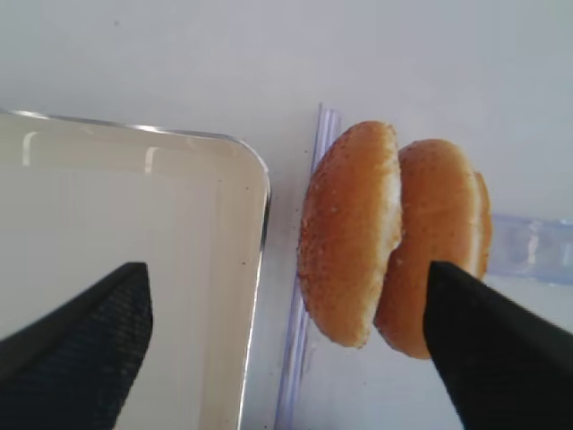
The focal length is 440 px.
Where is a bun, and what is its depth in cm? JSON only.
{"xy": [351, 223], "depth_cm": 14.8}
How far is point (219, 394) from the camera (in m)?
0.263
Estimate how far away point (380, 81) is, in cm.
24.4
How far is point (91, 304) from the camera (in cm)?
9.4
